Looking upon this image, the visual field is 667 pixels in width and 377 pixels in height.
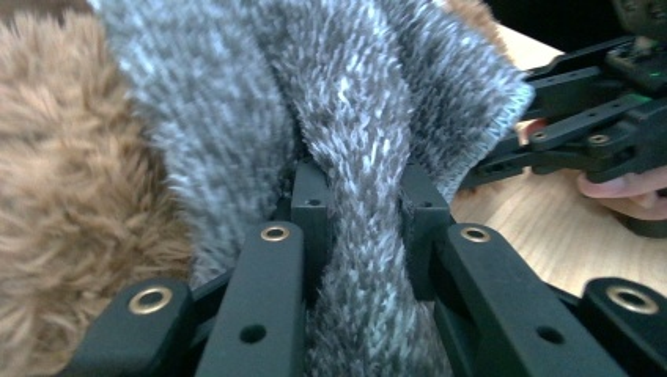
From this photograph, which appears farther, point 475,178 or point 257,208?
point 475,178

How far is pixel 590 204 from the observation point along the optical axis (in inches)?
8.79

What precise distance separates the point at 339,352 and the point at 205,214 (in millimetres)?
50

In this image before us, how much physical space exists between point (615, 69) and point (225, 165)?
192mm

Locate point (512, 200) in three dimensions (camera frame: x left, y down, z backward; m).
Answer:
(-0.115, 0.007, -0.220)

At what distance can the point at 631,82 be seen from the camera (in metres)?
0.158

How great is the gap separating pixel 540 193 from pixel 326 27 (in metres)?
0.197

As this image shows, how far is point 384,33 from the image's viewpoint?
94 mm

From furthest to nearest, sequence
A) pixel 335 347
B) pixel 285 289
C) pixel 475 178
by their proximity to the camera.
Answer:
pixel 475 178 → pixel 335 347 → pixel 285 289

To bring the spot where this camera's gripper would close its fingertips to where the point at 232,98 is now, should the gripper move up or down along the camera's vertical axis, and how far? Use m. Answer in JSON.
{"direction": "up", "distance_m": 0.024}

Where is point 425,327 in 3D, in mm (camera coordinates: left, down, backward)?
(-22, 33, -80)

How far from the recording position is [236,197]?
0.096 m

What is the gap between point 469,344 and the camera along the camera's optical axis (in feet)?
0.213

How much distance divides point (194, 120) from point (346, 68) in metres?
0.044

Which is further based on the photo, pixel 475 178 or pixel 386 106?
pixel 475 178

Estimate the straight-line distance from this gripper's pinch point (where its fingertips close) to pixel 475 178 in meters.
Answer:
0.103

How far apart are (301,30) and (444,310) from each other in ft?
0.269

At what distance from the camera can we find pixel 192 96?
0.299 ft

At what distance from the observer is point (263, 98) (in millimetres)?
97

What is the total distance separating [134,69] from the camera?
0.287ft

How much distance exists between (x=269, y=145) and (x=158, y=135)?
30mm

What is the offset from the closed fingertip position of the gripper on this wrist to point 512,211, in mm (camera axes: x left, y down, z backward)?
(-108, 19, -107)

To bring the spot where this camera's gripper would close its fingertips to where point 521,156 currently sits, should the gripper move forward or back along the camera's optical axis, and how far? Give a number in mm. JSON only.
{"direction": "forward", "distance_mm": 59}

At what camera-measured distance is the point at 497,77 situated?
10.6 centimetres

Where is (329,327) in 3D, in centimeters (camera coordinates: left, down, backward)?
(0.1, 3.3, -8.1)

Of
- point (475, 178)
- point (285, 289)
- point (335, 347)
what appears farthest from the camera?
point (475, 178)

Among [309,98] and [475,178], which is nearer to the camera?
[309,98]
